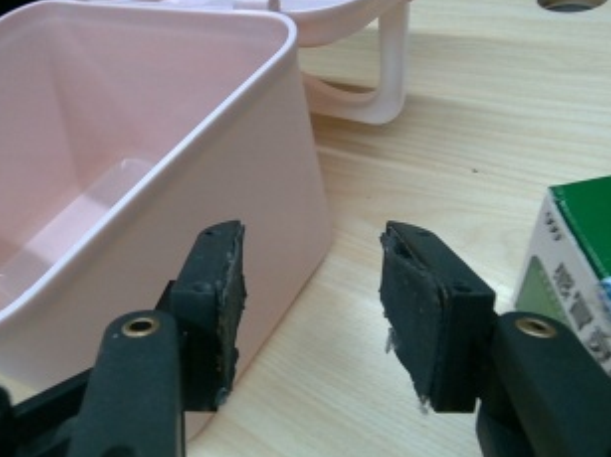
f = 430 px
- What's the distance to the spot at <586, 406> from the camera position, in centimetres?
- 5.4 cm
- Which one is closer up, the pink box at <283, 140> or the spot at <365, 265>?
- The pink box at <283, 140>
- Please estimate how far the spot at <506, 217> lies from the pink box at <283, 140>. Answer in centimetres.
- 14.0 cm
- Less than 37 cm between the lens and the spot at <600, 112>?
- Yes
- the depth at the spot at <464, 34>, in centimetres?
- 36.5 cm
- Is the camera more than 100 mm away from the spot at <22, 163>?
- Yes
